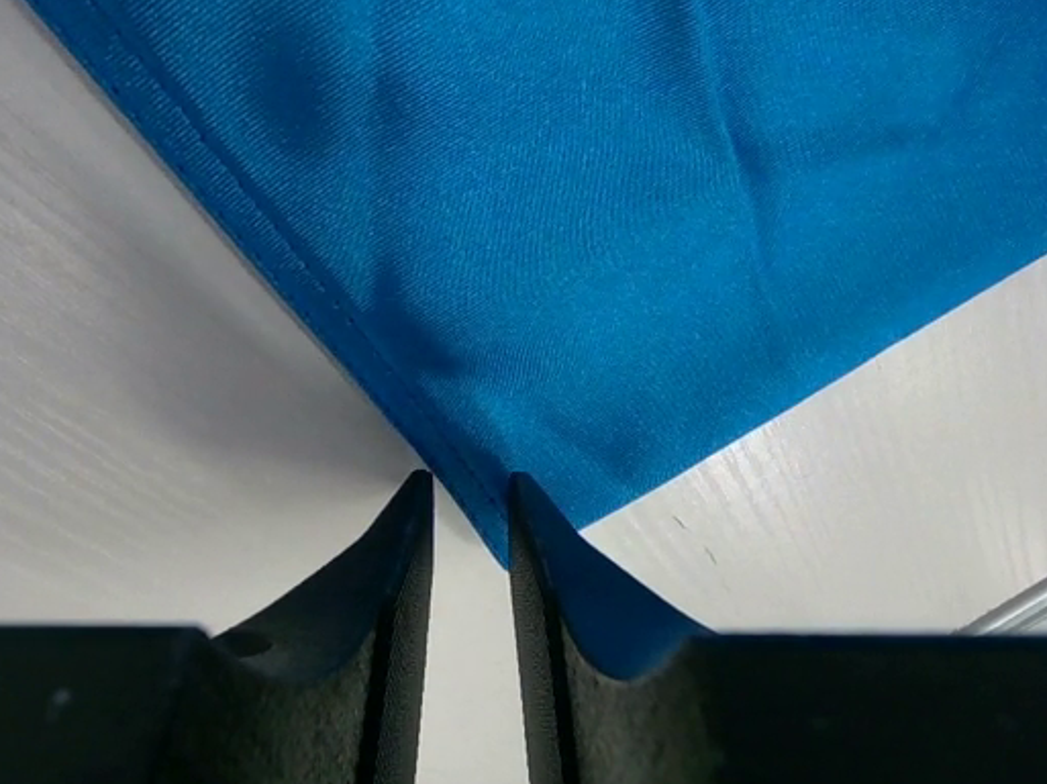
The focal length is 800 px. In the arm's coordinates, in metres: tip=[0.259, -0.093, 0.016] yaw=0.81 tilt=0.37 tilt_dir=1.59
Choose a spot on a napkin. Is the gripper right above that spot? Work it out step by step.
Napkin: at (647, 166)
Going straight down, the gripper lands at: (460, 474)
Offset right in the image ≈ 0.032 m
Offset up in the image ≈ 0.058 m
Image right, in the arm's axes = (cos(yaw), sin(yaw)) = (cos(0.81), sin(0.81)) = (0.689, 0.724)
Image up, in the arm's axes = (-sin(yaw), cos(yaw)) = (-0.724, 0.689)
Move = offset right × image right + offset up × image up = 0.032 × (0.689, 0.724) + 0.058 × (-0.724, 0.689) = (-0.020, 0.063) m
Goal = tip + move = (0.259, -0.093) + (-0.020, 0.063) = (0.239, -0.030) m
Distance to move = √((-0.020)² + 0.063²) = 0.066 m
Lined up (within 0.02 m)? 0.066 ≥ 0.02, so no
